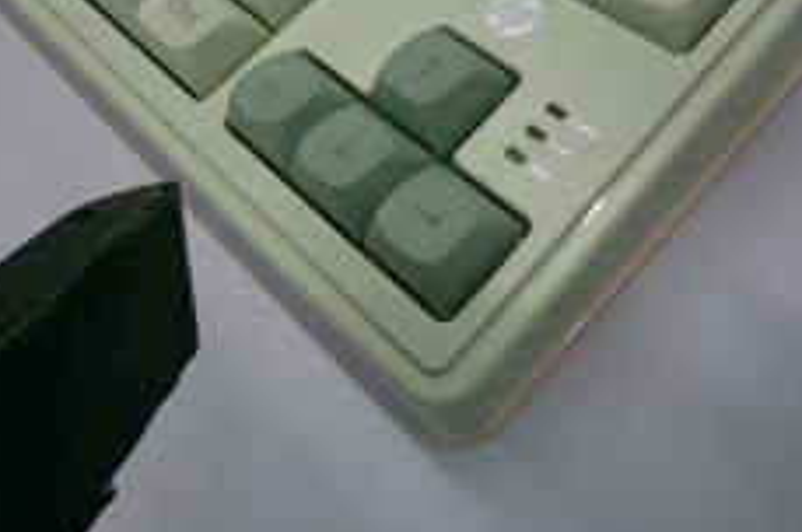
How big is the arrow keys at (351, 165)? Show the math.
Actual size: about 1.6 cm
Opposite edges: (319, 201), (387, 126)
Size in pixels = sqrt((387 - 319)^2 + (201 - 126)^2) = 101 px
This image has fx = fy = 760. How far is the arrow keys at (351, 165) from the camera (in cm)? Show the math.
Distance from the camera = focal length * actual size / size in pixels = 760 * 1.6 / 101 = 12.0 cm
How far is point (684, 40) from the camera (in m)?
0.121
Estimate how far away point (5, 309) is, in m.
0.064
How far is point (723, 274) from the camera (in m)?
0.129
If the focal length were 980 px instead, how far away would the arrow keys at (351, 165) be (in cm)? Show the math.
Distance from the camera = focal length * actual size / size in pixels = 980 * 1.6 / 101 = 15.5 cm
